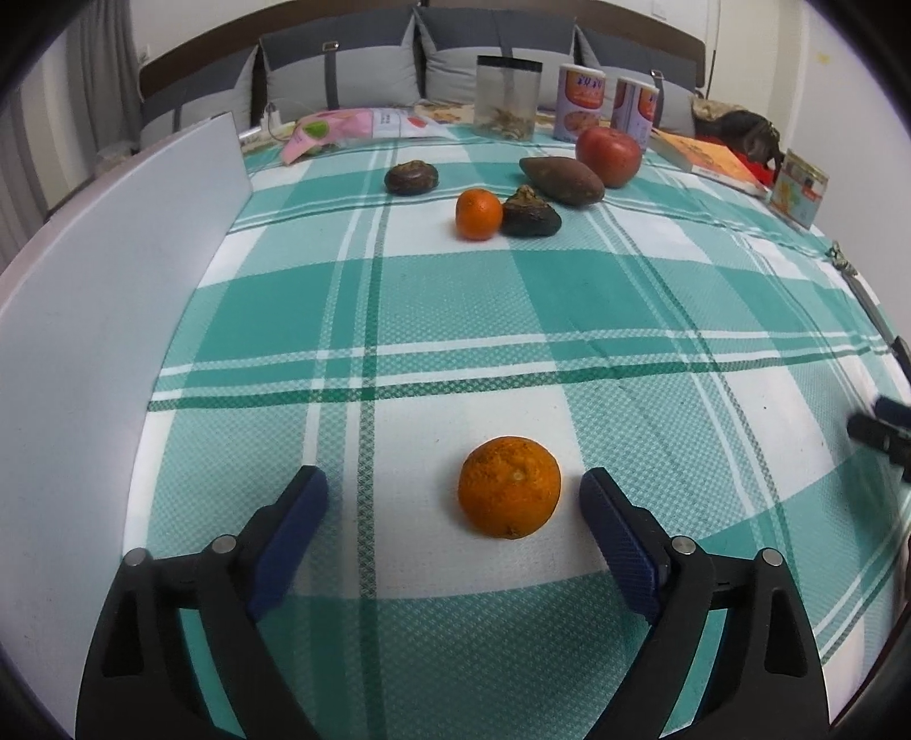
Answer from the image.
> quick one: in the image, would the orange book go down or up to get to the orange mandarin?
Down.
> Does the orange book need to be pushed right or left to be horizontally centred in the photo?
Left.
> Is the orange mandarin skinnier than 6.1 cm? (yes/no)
Yes.
